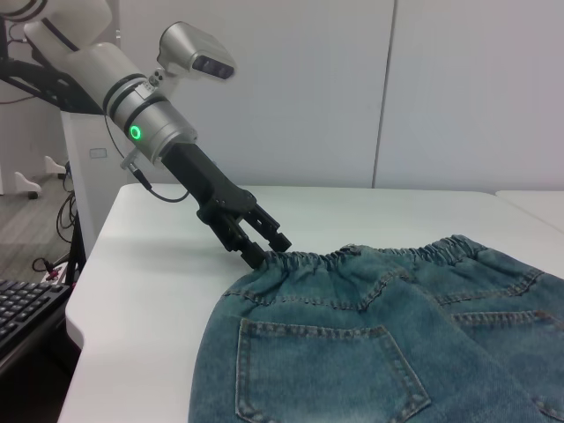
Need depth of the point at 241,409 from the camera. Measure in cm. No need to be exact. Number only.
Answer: 34
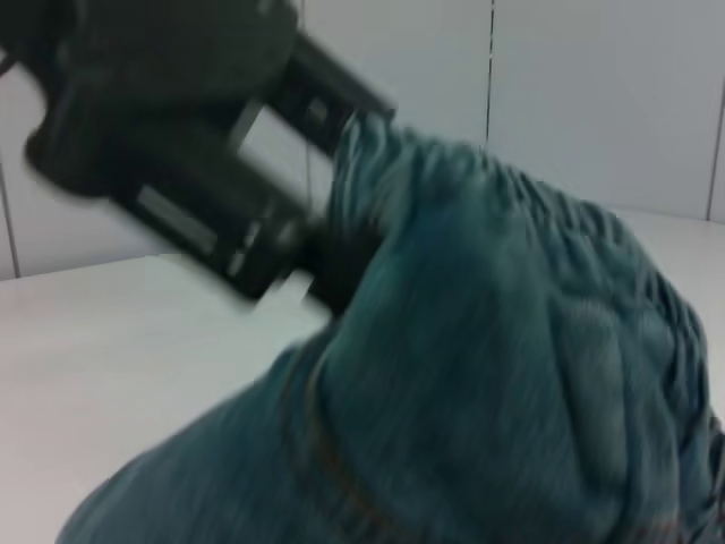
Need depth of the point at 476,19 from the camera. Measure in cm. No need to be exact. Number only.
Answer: 112
